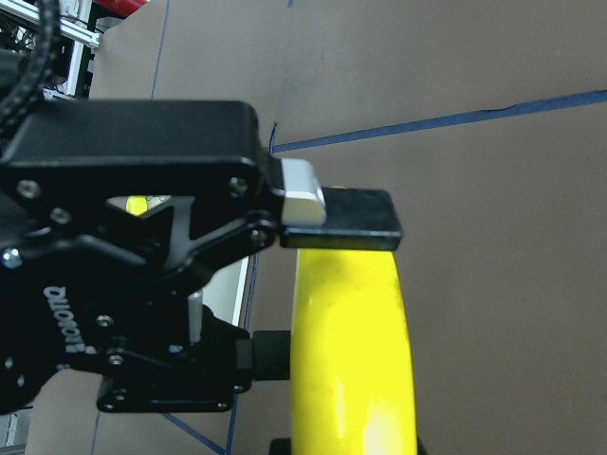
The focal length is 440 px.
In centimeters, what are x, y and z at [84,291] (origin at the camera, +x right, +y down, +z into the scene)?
(-6.6, 2.0, 13.2)

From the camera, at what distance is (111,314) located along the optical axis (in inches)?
5.55

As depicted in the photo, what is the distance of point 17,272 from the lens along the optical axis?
0.405ft

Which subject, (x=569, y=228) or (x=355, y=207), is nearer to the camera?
(x=355, y=207)

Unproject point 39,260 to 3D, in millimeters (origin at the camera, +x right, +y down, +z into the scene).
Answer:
(-73, 9, 121)

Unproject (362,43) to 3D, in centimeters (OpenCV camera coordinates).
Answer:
(6.6, -21.0, 50.2)

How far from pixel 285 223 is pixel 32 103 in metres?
0.071

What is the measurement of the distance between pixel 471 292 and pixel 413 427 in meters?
0.271

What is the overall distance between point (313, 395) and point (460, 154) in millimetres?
322

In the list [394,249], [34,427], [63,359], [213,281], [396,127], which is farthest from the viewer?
[34,427]

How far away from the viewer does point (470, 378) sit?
0.355 metres

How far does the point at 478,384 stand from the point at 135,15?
1.066m

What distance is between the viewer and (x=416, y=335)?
39.5cm

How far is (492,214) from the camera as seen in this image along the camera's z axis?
0.365m

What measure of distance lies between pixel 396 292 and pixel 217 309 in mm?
501

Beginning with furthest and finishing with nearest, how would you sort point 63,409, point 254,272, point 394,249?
1. point 63,409
2. point 254,272
3. point 394,249

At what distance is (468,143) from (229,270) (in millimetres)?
355

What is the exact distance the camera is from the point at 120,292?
134mm

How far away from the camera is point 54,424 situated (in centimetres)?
96.5

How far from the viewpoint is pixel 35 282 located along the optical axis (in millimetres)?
127

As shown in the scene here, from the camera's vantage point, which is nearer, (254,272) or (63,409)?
(254,272)

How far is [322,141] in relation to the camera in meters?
0.522

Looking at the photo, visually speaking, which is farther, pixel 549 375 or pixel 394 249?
pixel 549 375
